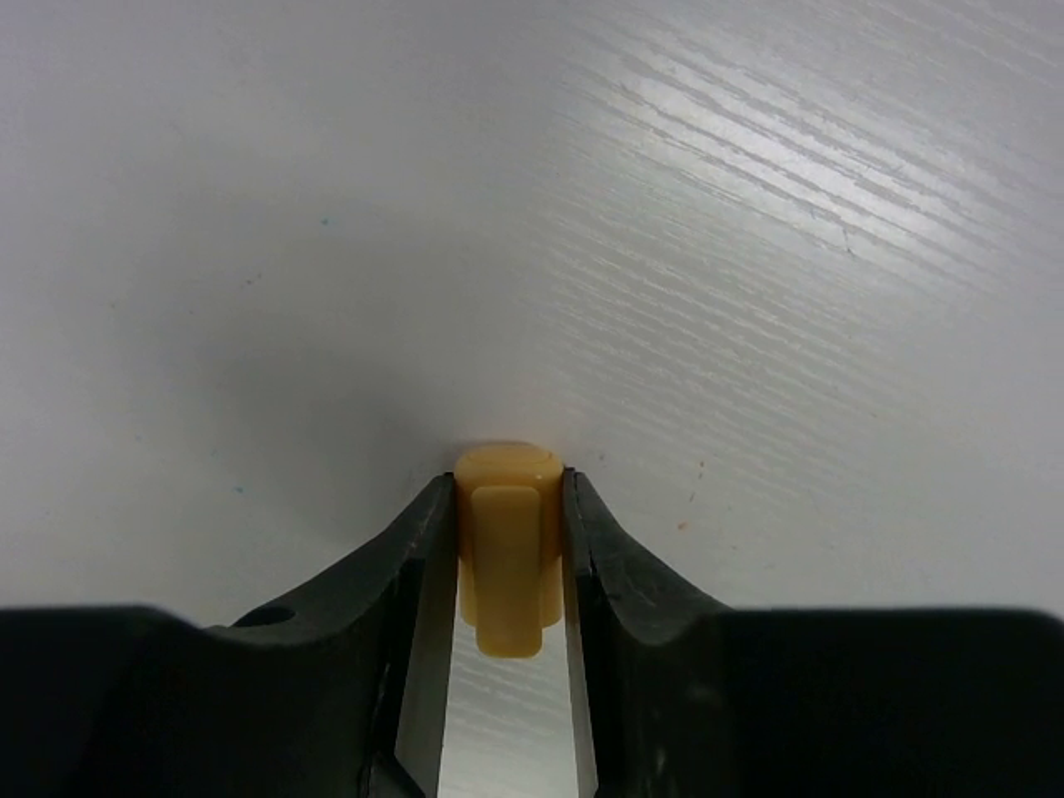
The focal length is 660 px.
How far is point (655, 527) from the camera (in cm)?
15.7
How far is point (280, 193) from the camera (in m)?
0.135
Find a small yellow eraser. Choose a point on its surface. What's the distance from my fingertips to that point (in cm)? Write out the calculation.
Where the fingertips would meet: pixel (512, 488), depth ≈ 14.9 cm
Small yellow eraser: pixel (511, 481), depth ≈ 13.6 cm
Forward = object depth − fingertip depth = 13.6 − 14.9 = -1.3 cm
Right of the fingertips ≈ 0.0 cm
Down from the fingertips ≈ -0.3 cm
Total distance = √(forward² + right² + down²) = √((-1.3)² + 0.0² + (-0.3)²) = 1.3 cm
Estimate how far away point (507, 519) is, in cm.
13.5
